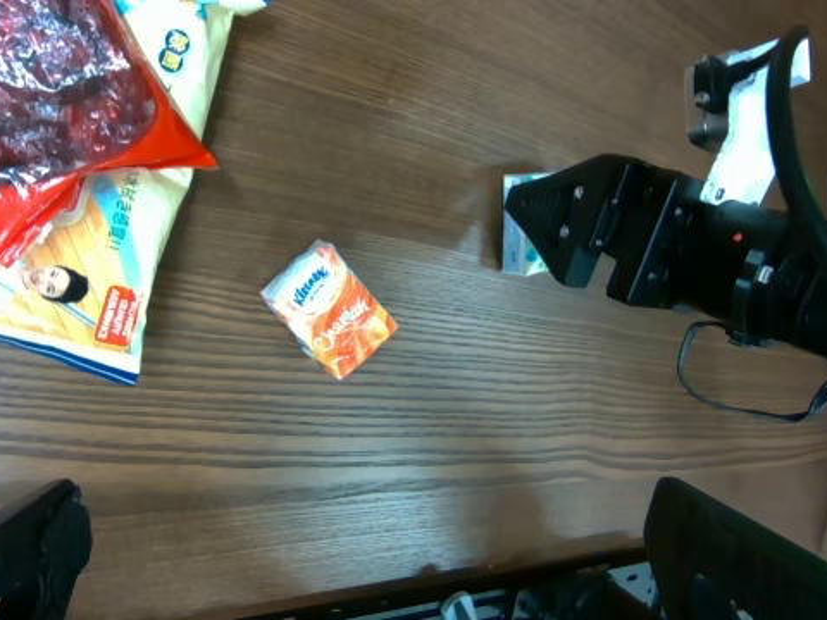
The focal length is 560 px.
If an editor dragged the two together until they overlapped, respecting occlusion by depth, which of the red pouch or the orange Kleenex pack would get covered? The orange Kleenex pack
Suppose a cable pulls the orange Kleenex pack and the red pouch toward the lens at the same speed. Does the orange Kleenex pack arrive first? No
Scanning this photo from top to bottom, which do you reach first, the orange Kleenex pack or the red pouch? The red pouch
If y coordinates were measured upward from the bottom edge of the photo, which of the orange Kleenex pack or the red pouch would have the larger y? The red pouch
If you walked around to the far side and faced the camera, would the orange Kleenex pack be on your right or left relative to the red pouch? Left
